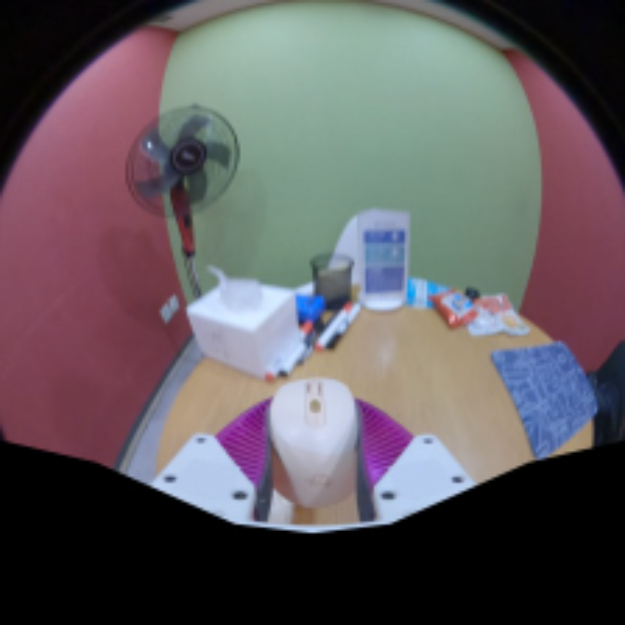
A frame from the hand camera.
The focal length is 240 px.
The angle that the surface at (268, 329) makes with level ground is 86°.
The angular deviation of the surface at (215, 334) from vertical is 1°.
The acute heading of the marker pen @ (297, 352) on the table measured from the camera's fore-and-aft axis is 32°.
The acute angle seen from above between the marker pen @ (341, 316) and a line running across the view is 63°.
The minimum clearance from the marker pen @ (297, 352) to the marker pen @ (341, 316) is 2cm.
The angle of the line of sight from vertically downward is 58°.
